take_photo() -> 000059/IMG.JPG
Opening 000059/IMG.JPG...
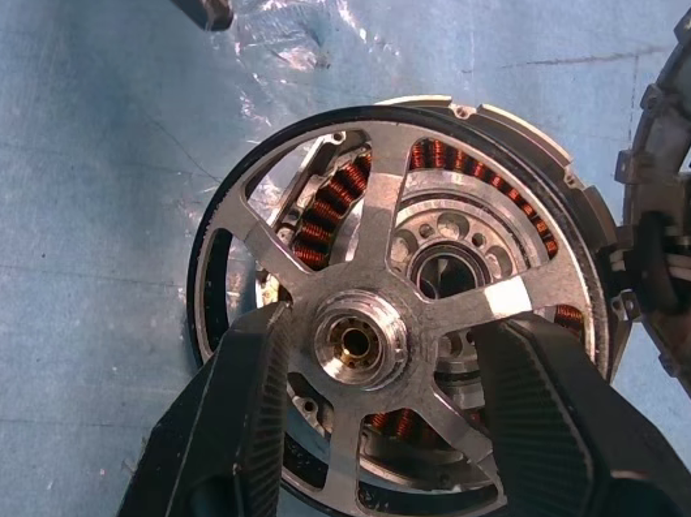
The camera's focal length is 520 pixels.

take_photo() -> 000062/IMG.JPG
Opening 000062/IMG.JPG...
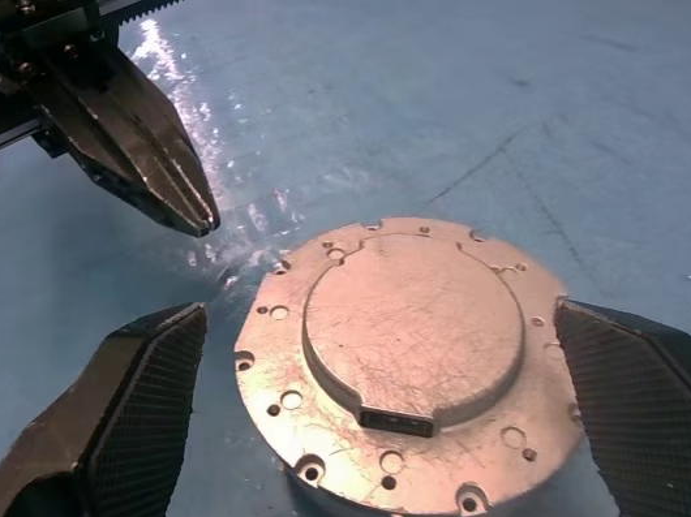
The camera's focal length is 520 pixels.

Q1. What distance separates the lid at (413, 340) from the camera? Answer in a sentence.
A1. It's roughly 12.0 cm from the lens.

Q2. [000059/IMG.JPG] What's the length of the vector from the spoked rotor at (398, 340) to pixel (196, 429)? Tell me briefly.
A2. Roughly 4.0 cm in a straight line.

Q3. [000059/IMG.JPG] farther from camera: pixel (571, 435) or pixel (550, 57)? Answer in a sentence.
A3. I think pixel (550, 57).

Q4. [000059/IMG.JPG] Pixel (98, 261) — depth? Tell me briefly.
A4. Depth: 13.3 cm.

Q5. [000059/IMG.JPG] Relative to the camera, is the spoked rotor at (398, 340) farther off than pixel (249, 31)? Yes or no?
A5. no

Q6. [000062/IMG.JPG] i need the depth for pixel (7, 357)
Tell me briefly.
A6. Around 19.4 cm.

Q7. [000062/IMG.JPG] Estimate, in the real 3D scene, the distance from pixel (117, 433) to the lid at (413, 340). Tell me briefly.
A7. Straight line: 7.2 cm.

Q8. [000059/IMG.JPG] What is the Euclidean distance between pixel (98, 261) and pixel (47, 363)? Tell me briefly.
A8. ~2.9 cm

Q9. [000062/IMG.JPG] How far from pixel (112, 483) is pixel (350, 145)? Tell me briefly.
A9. About 21.1 cm.

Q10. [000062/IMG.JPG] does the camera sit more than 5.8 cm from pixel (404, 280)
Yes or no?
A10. yes

